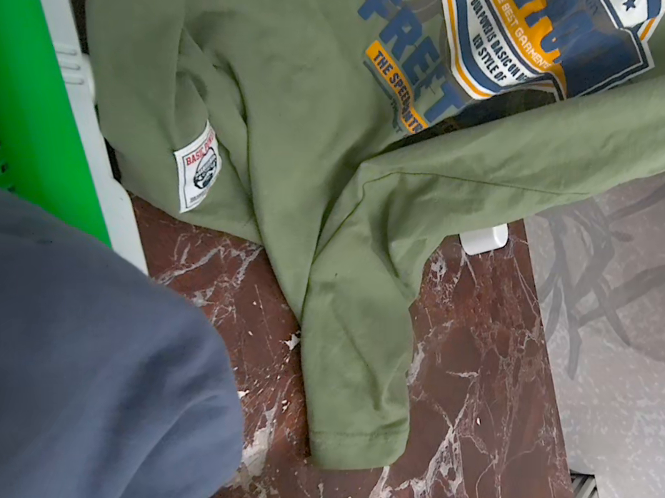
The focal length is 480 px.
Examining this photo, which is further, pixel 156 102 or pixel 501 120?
pixel 501 120

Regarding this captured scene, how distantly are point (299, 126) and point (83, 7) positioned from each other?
11.6cm

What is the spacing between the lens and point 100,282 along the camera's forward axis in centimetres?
13.5

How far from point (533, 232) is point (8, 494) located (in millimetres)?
679

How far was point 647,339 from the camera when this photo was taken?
1.870ft

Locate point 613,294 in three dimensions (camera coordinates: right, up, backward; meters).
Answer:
(0.393, -0.057, -0.600)

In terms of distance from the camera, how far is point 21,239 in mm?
127

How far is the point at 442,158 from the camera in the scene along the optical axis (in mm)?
327

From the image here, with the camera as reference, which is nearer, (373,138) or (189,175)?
(189,175)

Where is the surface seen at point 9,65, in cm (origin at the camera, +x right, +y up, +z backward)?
(-9.6, 5.3, -18.5)

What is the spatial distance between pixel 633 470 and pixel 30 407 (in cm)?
73.1

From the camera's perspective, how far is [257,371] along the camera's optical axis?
0.327m

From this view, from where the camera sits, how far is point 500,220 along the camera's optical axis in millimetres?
331

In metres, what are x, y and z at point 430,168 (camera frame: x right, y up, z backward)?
(0.071, 0.053, -0.337)

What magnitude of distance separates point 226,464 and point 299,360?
0.171 meters

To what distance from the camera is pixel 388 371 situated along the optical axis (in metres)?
0.338

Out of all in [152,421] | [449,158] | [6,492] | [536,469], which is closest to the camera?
[6,492]

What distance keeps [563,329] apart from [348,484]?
1.493ft

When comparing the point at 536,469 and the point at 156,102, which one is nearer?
the point at 156,102

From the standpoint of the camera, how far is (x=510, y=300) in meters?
0.560

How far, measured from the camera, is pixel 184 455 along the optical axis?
0.166 meters

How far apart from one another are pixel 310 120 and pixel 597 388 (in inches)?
22.03

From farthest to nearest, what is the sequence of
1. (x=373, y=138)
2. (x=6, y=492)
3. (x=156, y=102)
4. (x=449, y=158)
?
(x=373, y=138) > (x=449, y=158) > (x=156, y=102) > (x=6, y=492)
